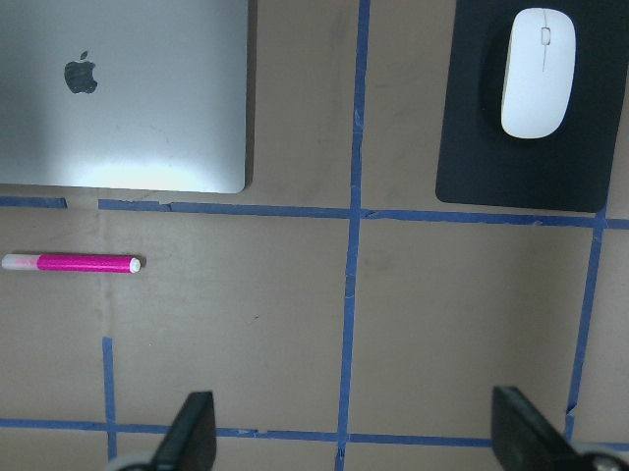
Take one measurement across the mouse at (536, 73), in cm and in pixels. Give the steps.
Actual size ≈ 6.1 cm
Edges: (505, 69), (573, 78)
Size in pixels = sqrt((573 - 505)^2 + (78 - 69)^2) = 69 px
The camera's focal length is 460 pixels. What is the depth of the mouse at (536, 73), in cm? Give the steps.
Distance = focal length * actual size / size in pixels = 460 * 6.1 / 69 = 40.7 cm
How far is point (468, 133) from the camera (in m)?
0.430
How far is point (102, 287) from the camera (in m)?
0.460
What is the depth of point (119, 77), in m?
0.417
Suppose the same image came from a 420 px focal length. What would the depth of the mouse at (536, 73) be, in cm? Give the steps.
Distance = focal length * actual size / size in pixels = 420 * 6.1 / 69 = 37.1 cm
